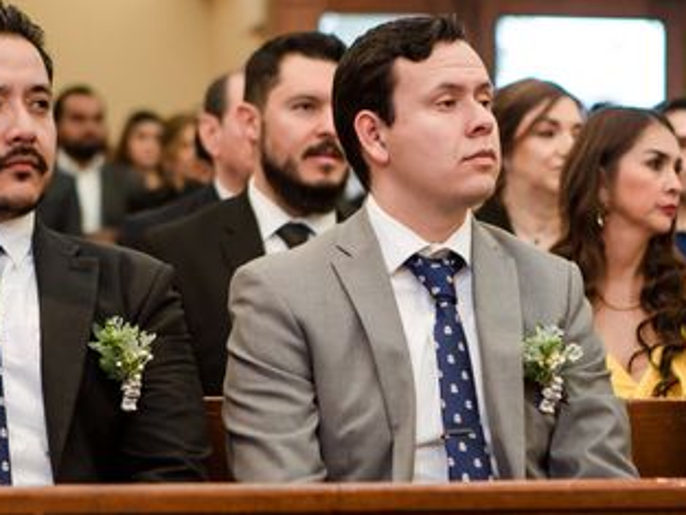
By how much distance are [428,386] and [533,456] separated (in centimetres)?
25

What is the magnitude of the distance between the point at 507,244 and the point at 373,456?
0.51 meters

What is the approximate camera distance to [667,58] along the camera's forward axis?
12947mm

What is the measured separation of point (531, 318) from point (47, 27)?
982cm

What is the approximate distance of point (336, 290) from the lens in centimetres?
363

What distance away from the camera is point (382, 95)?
3.81m

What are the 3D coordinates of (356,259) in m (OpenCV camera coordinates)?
(0.02, 0.00, 3.67)

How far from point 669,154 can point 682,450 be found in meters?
1.13

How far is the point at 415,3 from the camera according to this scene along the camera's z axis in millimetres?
12809

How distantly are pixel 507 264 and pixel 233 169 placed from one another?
243cm

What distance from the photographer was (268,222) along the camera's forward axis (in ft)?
16.8

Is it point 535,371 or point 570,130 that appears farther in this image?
point 570,130

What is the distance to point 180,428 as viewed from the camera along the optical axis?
3688 millimetres

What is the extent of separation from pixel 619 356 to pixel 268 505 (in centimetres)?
239

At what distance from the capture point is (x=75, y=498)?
262 cm

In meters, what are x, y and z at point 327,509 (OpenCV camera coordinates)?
(-0.02, 0.32, 2.63)

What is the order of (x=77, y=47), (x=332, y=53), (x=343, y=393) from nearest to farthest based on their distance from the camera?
(x=343, y=393) → (x=332, y=53) → (x=77, y=47)

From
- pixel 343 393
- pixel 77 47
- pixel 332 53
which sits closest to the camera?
pixel 343 393

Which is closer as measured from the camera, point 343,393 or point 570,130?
point 343,393

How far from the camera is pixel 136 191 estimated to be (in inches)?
426

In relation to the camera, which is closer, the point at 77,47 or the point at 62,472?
the point at 62,472

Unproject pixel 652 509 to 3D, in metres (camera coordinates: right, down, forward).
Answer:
(0.39, 0.32, 2.64)

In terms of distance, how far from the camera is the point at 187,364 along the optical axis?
3.77m
